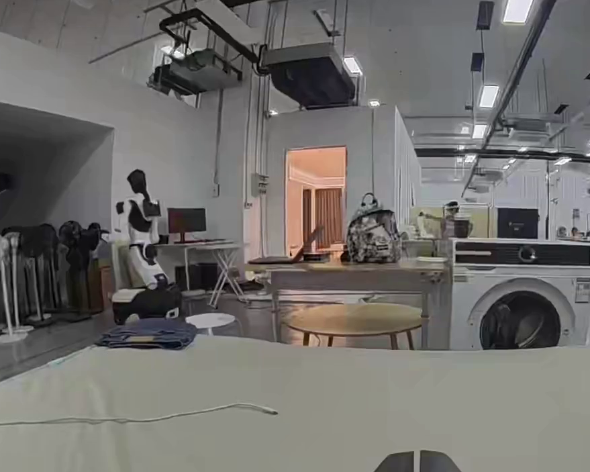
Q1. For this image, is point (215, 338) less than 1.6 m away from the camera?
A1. Yes

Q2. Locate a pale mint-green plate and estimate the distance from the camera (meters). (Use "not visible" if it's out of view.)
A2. not visible

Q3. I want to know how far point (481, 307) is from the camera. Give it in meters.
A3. 1.37 m

